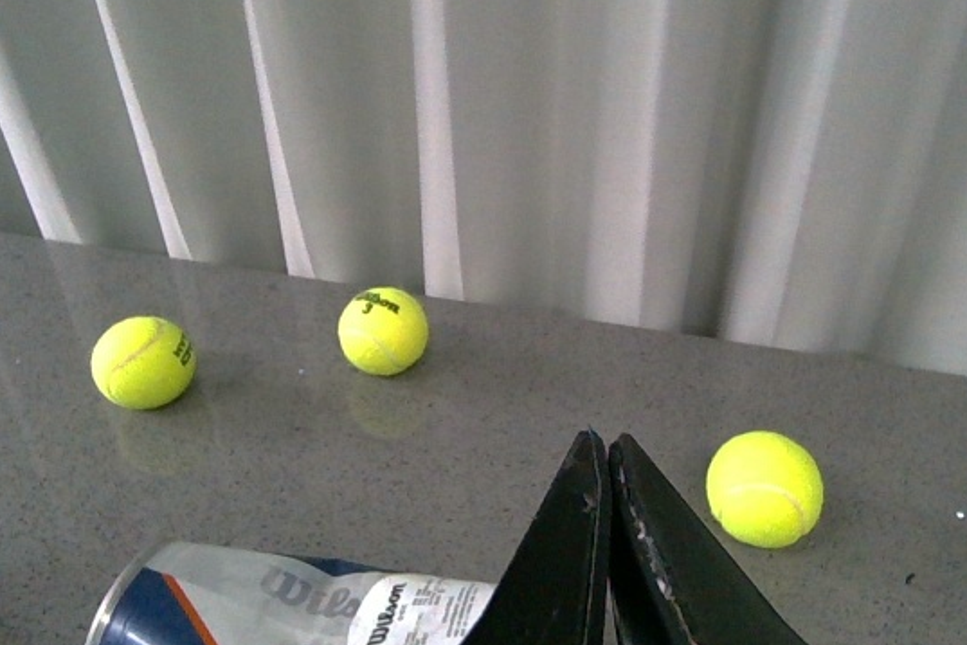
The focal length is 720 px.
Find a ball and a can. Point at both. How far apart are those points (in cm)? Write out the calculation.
Ball: pixel (764, 485), depth ≈ 40.9 cm
Can: pixel (260, 642), depth ≈ 27.0 cm
Offset across the image ≈ 23.7 cm
Depth offset = 40.9 - 27.0 = 13.9 cm
Straight-line distance = √(offset across the image² + depth offset²) = √(23.7² + 13.9²) = 27.5 cm
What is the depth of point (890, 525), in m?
0.458
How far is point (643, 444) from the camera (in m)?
0.518
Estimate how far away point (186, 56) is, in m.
0.617
